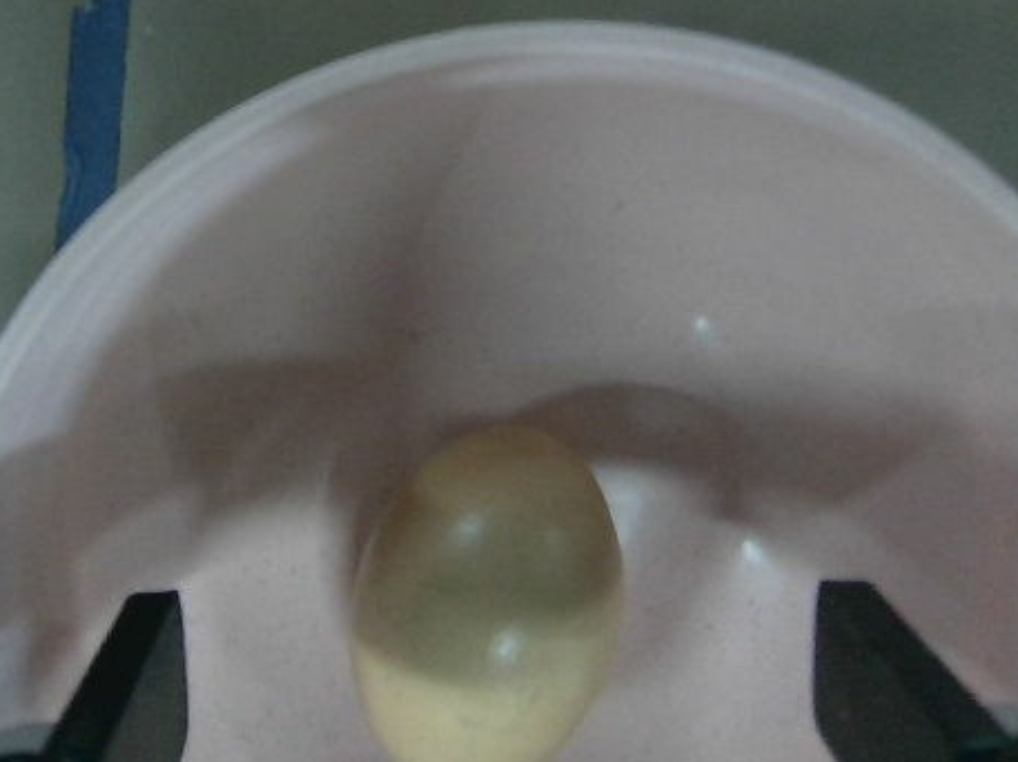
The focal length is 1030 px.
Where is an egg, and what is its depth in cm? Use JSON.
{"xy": [486, 598], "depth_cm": 15.5}
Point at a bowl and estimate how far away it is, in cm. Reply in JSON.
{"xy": [823, 362], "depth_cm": 16.7}
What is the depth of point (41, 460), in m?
0.132
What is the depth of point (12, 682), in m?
0.132
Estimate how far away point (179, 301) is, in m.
0.142
